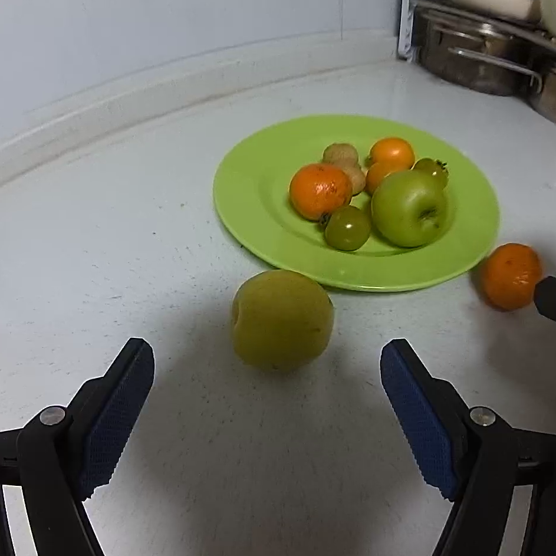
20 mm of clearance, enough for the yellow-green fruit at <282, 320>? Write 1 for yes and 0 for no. 0
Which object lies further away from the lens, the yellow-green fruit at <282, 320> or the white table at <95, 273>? white table
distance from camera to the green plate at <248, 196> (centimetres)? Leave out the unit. 26.0
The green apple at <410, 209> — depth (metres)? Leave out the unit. 0.202
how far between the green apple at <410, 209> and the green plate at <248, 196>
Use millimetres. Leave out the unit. 115
